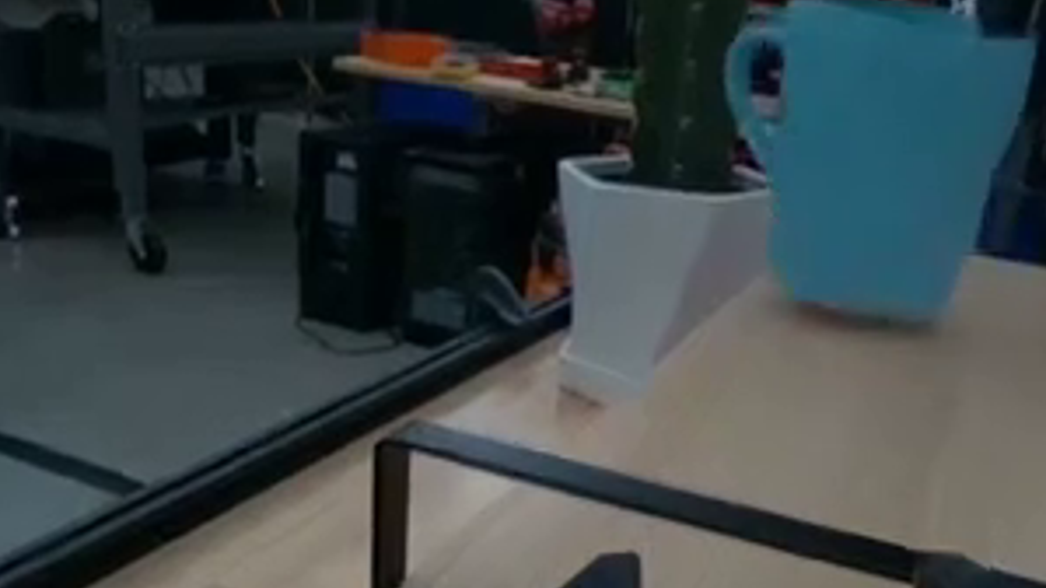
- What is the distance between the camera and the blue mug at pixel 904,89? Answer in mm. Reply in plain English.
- The blue mug at pixel 904,89 appears at a camera distance of 384 mm.
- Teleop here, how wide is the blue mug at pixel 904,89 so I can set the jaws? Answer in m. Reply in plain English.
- Edge to edge, the blue mug at pixel 904,89 spans 0.092 m.
